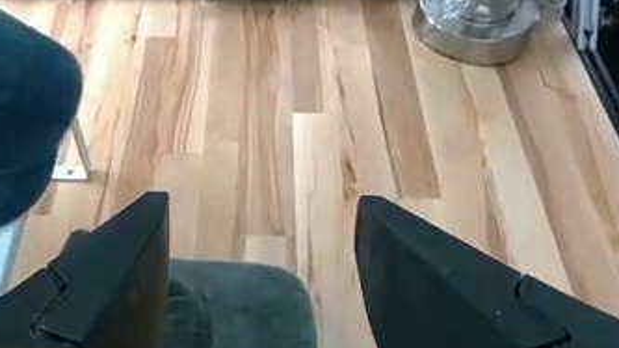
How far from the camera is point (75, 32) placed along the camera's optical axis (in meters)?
0.677

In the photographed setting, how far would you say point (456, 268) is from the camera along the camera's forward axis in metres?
0.081

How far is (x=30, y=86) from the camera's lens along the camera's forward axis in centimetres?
33.7

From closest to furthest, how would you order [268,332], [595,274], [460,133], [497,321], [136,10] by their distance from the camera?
1. [497,321]
2. [268,332]
3. [595,274]
4. [460,133]
5. [136,10]

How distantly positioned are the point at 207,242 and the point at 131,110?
0.179 meters

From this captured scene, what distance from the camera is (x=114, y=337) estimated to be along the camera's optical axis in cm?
6.6

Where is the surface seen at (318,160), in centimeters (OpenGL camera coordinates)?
(0.7, 1.3, -59.2)

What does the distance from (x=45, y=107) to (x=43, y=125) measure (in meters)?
0.012

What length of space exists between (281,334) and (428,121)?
0.288 m

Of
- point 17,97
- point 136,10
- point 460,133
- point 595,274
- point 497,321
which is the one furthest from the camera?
point 136,10

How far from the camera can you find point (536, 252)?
554 millimetres

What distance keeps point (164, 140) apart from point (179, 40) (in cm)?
15.2

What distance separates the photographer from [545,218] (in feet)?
1.886

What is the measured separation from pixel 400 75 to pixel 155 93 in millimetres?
267

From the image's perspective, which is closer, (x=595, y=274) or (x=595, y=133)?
(x=595, y=274)

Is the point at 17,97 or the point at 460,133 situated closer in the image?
the point at 17,97

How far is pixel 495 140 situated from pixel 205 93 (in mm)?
296

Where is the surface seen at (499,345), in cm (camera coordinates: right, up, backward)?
(1.9, -1.8, -6.9)

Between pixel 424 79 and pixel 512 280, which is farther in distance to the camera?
pixel 424 79

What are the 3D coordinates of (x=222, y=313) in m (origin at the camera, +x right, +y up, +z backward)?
(-0.066, -0.102, -0.447)

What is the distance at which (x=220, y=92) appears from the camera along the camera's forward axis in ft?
2.089

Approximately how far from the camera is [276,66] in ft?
2.187

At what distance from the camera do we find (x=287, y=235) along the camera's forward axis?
54.0 cm
